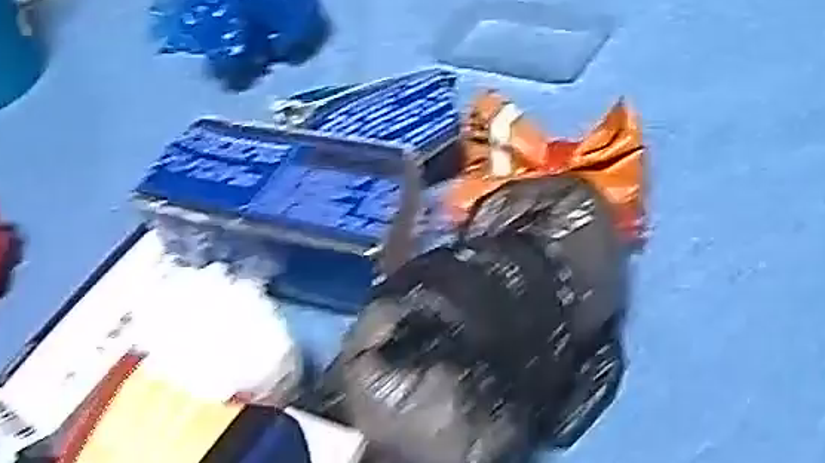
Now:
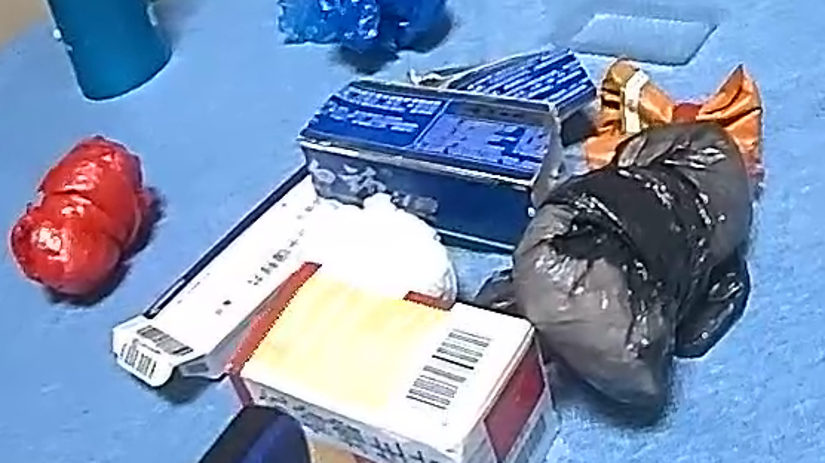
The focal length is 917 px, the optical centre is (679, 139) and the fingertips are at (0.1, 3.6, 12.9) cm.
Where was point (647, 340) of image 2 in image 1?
[491, 457]
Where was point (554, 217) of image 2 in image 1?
[383, 316]
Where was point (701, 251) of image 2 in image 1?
[558, 338]
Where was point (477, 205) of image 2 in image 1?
[325, 268]
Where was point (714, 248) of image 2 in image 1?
[577, 329]
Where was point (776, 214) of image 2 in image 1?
[663, 269]
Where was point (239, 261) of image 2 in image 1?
[86, 325]
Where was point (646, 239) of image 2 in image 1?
[489, 336]
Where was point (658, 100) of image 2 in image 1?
[530, 136]
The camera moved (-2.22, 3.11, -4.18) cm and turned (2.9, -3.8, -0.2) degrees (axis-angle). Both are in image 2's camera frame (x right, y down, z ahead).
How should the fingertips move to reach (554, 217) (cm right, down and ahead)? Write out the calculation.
Same point in image 1: (383, 316)
Lens distortion: large, but it mostly cancels out here
Corrected for the turn = (383, 316) rotated by (-2.9, 3.8, 0.2) degrees = (445, 360)
Shift in y = 360 - 217 = 143 px
Pixels from centre = 360 - 139 = 221 px
Depth = (focal length * move down - pixels from centre * move ahead) / shift = (917 * 3.11 - 221 * (-4.18)) / 143 = (2851.87 - (-923.78)) / 143 = 3775.65 / 143 = 26.4 cm
Right of the camera = (x - centre x) * depth / focal length = (554 - 679) * 26.4 / 917 = -3.6 cm
Down from the camera = (y - centre y) * depth / focal length = (217 - 139) * 26.4 / 917 = 2.2 cm
Offset = (right, down, depth) - fingertips = (-3.6, 2.2, 26.4) - (0.1, 3.6, 12.9) = (-3.7, -1.4, 13.5) cm
If I closed now, would that point be between the fingertips? no
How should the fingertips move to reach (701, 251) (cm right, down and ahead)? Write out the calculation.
Same point in image 1: (558, 338)
Lens distortion: small
Corrected for the turn = (558, 338) rotated by (-2.9, 3.8, 0.2) degrees = (618, 385)
Shift in y = 385 - 251 = 134 px
Pixels from centre = 385 - 139 = 246 px
Depth = (focal length * move down - pixels from centre * move ahead) / shift = (917 * 3.11 - 246 * (-4.18)) / 134 = (2851.87 - (-1028.28)) / 134 = 3880.15 / 134 = 29.0 cm
Right of the camera = (x - centre x) * depth / focal length = (701 - 679) * 29.0 / 917 = 0.7 cm
Down from the camera = (y - centre y) * depth / focal length = (251 - 139) * 29.0 / 917 = 3.5 cm
Offset = (right, down, depth) - fingertips = (0.7, 3.5, 29.0) - (0.1, 3.6, 12.9) = (0.6, -0.1, 16.1) cm
If I closed now, would that point be between the fingertips? no
